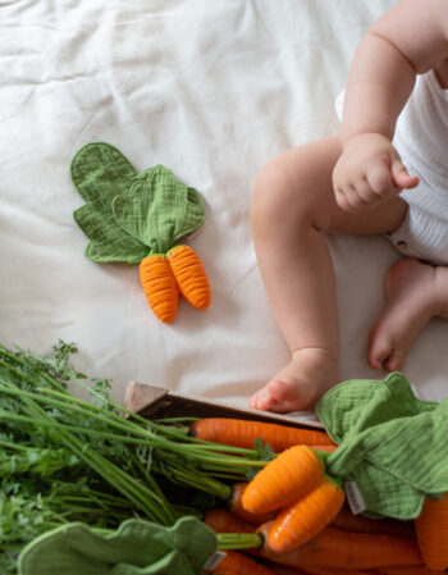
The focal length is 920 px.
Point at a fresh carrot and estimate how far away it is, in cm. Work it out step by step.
Position in the image: (346, 551)
Edges: (261, 551), (419, 552)
Size in the image = sqrt((419 - 261)^2 + (552 - 551)^2) = 158 px
True size: about 11.6 cm
Depth = focal length * true size / size in the image = 920 * 11.6 / 158 = 67.5 cm
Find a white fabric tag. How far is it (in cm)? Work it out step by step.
Position in the image: (355, 497)
Edges: (348, 482), (360, 512)
Size in the image = sqrt((360 - 348)^2 + (512 - 482)^2) = 32 px
True size: about 2.4 cm
Depth = focal length * true size / size in the image = 920 * 2.4 / 32 = 69.0 cm
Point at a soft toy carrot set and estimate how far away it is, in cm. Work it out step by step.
Position in the image: (142, 226)
Edges: (85, 146), (202, 309)
Size in the image = sqrt((202 - 85)^2 + (309 - 146)^2) = 201 px
True size: about 18.2 cm
Depth = focal length * true size / size in the image = 920 * 18.2 / 201 = 83.3 cm
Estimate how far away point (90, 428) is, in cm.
64.7
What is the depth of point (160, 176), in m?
0.862
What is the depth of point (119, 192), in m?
0.850
